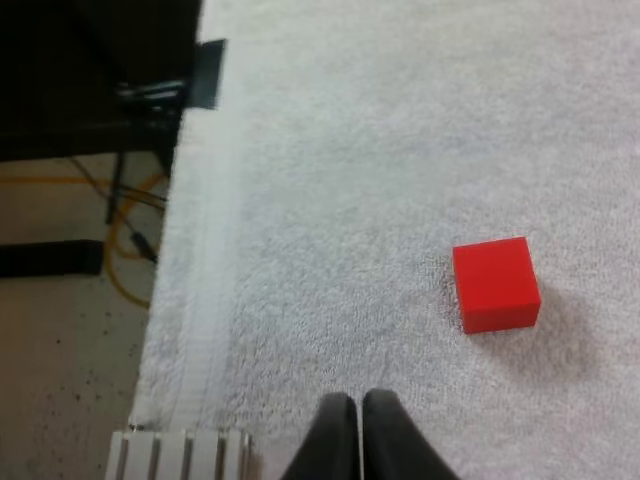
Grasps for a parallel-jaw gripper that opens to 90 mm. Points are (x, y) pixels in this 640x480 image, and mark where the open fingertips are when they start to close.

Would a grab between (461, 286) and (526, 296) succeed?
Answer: No

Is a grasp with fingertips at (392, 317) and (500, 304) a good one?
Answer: No

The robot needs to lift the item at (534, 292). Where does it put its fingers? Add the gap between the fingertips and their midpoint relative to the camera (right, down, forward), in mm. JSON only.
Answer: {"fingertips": [[438, 301], [549, 289]], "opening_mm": 59, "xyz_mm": [89, 25, 337]}

